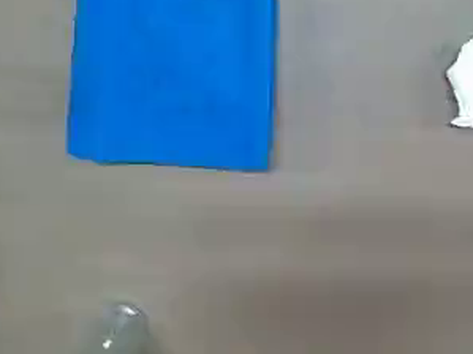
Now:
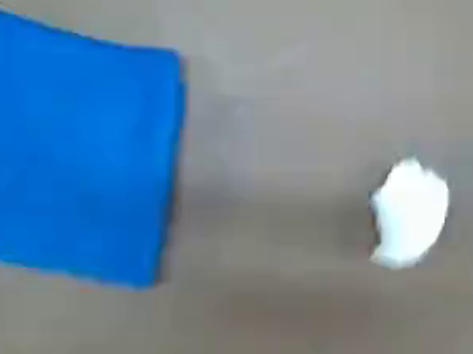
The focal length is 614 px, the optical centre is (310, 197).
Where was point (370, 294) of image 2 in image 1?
[452, 159]
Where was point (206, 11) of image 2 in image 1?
out of view
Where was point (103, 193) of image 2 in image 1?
[219, 93]
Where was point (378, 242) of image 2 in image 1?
[456, 112]
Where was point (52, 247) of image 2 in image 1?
[182, 143]
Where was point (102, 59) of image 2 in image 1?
out of view
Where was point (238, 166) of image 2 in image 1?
[327, 59]
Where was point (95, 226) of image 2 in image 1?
[215, 122]
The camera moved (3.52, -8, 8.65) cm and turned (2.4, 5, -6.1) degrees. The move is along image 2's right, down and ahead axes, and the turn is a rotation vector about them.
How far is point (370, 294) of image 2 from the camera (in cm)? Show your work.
Same point in image 1: (452, 159)
Lens distortion: small
Corrected for the turn = (452, 159) rotated by (-2.4, -5, 6.1) degrees = (398, 197)
Disparity in y = 197 − 294 = -97 px
Pixels from centre = 197 − 197 = 0 px
Depth = (focal length × move down − pixels from centre × move ahead) / disparity = (614 × (-8) − 0 × 8.65) / (-97) = (-4912 − 0) / (-97) = -4912 / (-97) = 50.6 cm
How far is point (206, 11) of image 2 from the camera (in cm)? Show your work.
Same point in image 1: out of view, so can't triangulate
Depth ≈ 46.6 cm
